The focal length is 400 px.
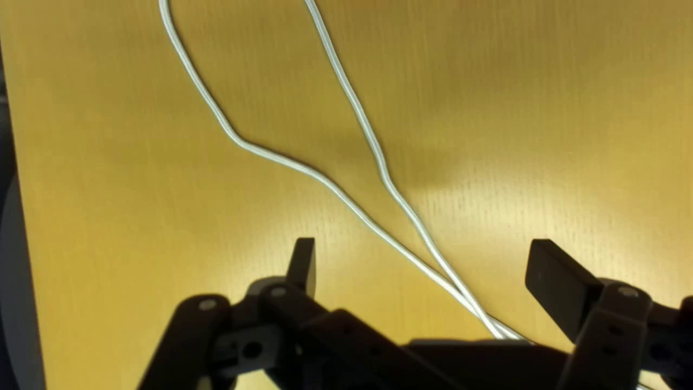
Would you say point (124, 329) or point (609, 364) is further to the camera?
point (124, 329)

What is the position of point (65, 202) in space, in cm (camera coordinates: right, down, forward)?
(-24.2, 0.4, 33.9)

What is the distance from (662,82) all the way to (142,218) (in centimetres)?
41.4

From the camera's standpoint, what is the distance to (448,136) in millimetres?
302

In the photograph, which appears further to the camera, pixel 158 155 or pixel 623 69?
pixel 158 155

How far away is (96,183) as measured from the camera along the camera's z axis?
0.33 m

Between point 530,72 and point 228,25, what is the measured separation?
0.23 metres

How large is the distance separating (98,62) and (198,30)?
0.285 ft

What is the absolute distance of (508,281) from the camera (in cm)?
31.9

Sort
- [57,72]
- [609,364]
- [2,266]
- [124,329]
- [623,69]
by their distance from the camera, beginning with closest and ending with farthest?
[609,364], [623,69], [57,72], [124,329], [2,266]

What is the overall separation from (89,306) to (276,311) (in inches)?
13.18

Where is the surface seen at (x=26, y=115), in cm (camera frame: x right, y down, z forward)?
(-26.7, -6.8, 32.9)

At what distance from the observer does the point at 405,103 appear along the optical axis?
30.0 cm

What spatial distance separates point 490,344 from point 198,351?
0.225ft

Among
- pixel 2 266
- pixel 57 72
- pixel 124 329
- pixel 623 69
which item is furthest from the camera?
pixel 2 266

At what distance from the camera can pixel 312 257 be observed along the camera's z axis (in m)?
0.14

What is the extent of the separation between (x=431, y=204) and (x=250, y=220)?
0.15m

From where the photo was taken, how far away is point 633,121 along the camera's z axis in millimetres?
291

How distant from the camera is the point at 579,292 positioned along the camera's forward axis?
0.415ft

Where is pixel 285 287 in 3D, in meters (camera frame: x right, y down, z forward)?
(-0.018, 0.027, 0.116)

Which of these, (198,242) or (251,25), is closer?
(251,25)

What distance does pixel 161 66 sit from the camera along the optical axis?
0.31 metres

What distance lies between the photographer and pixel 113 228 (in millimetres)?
340
